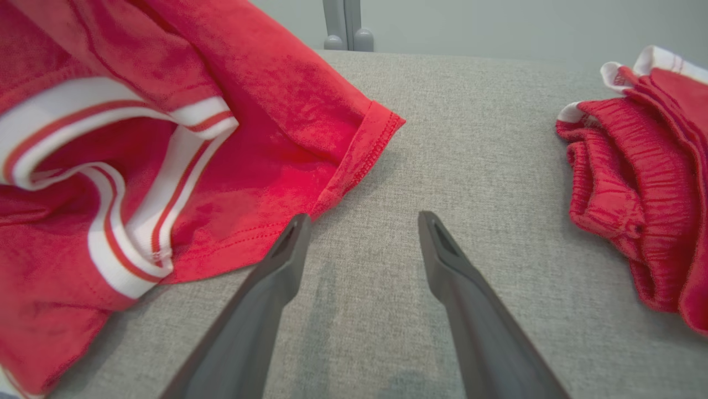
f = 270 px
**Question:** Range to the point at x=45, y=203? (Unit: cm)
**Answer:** approximately 11.3 centimeters

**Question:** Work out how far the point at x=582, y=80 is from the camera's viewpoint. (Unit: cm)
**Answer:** approximately 22.0 centimeters

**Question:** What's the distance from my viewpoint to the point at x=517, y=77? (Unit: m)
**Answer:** approximately 0.227 meters

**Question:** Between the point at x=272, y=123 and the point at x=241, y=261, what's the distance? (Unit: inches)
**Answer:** approximately 2.8 inches

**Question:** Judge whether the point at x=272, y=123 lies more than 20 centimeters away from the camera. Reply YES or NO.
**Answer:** NO

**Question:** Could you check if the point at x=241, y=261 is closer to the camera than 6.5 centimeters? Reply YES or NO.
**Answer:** NO

